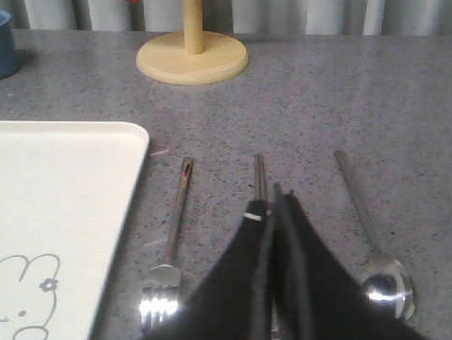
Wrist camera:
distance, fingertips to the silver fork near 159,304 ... 23.1cm
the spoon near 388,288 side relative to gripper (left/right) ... Right
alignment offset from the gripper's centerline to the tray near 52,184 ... Left by 19.1cm; down by 13.5cm
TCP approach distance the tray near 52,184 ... 25.9cm
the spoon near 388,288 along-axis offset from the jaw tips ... 16.7cm
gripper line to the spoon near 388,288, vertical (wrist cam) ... Down by 16.5cm
